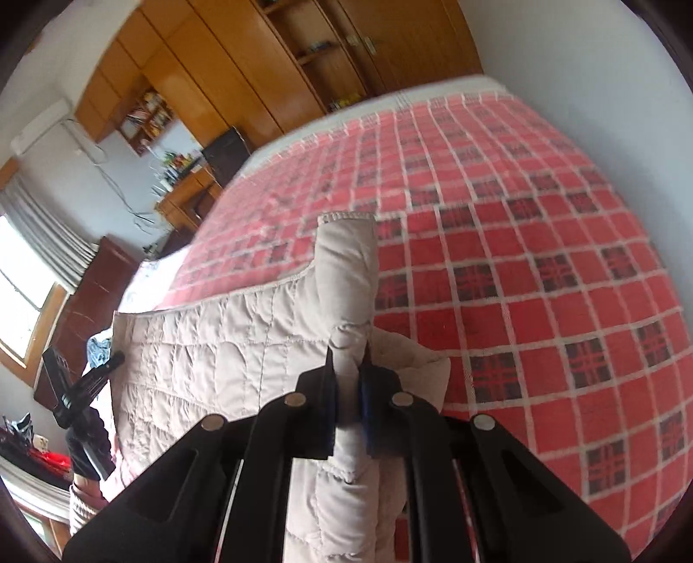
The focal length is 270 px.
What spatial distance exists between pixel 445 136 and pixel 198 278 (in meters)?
0.609

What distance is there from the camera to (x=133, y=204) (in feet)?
7.414

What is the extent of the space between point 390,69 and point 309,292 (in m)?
2.512

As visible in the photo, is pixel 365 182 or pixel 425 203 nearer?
pixel 425 203

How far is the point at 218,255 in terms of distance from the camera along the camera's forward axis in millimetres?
546

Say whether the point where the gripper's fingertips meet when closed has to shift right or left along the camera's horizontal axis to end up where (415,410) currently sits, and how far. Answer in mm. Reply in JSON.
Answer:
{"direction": "right", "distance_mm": 19}

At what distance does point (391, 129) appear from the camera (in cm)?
56.4

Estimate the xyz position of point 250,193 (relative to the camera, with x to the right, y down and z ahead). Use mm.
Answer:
(-273, -254, 690)

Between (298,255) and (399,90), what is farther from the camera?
(399,90)

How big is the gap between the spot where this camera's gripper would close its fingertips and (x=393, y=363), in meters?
0.076

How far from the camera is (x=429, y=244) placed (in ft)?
1.017

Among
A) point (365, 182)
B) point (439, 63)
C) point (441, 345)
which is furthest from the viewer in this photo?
point (439, 63)

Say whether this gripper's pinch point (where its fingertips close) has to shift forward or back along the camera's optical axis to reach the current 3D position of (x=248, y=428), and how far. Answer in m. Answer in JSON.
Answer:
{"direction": "back", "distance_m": 0.061}

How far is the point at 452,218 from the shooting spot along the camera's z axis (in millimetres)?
318

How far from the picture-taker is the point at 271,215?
0.538m

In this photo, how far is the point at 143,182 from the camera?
7.740 ft

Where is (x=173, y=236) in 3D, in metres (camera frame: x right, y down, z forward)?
(-1.958, -0.526, 2.505)

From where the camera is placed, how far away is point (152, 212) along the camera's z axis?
8.197 feet

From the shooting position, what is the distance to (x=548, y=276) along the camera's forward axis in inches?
8.52

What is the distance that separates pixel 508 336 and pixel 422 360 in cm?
8.8

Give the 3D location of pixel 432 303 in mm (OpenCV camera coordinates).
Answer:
(87, 21, 262)

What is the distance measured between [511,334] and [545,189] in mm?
227

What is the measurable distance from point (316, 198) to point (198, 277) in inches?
12.60

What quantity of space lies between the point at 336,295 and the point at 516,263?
0.228 m

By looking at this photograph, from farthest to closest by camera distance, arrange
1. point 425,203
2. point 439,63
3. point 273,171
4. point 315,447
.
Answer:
1. point 439,63
2. point 273,171
3. point 425,203
4. point 315,447

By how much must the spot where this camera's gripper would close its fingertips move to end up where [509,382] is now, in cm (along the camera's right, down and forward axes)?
(13.5, 4.7, 5.4)

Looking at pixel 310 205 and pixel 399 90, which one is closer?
pixel 310 205
